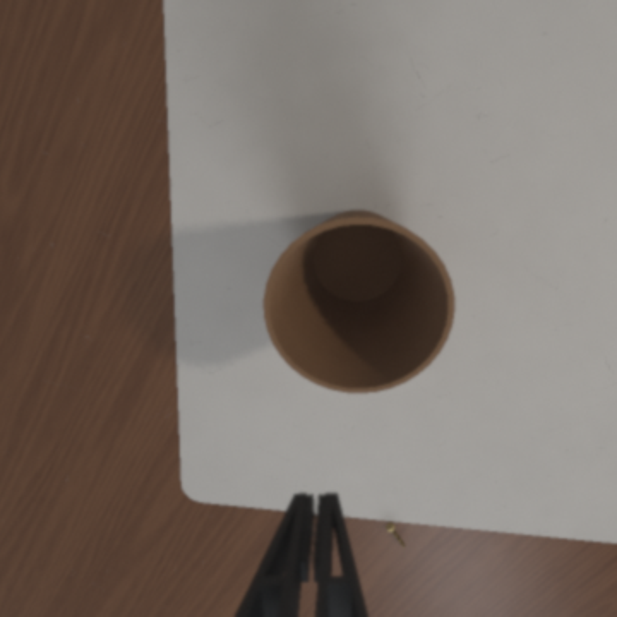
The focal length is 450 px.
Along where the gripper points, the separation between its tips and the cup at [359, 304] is 190 mm.
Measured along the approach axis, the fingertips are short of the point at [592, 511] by 197 mm.
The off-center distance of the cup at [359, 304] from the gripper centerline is 12 mm to the right.
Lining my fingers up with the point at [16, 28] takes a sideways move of 172 mm to the left.
